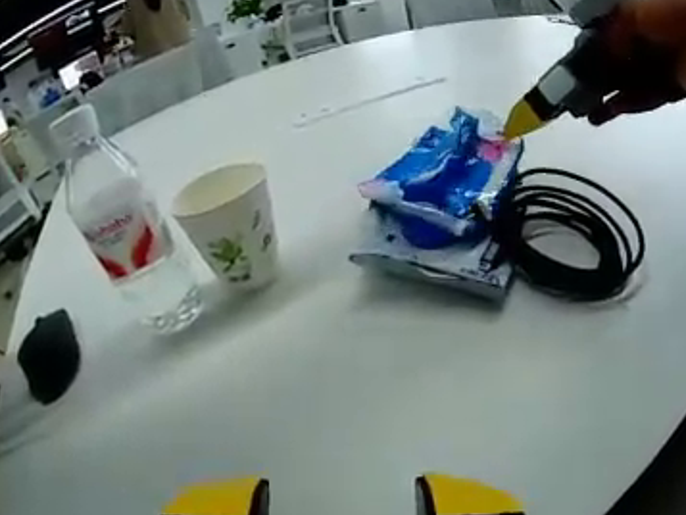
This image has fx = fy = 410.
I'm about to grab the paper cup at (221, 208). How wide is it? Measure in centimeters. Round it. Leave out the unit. 6
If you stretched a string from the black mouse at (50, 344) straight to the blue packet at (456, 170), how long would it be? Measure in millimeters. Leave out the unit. 363
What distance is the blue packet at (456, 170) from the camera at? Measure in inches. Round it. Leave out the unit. 12
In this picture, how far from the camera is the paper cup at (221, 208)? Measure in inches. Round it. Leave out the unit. 10
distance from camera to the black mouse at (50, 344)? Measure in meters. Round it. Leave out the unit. 0.27
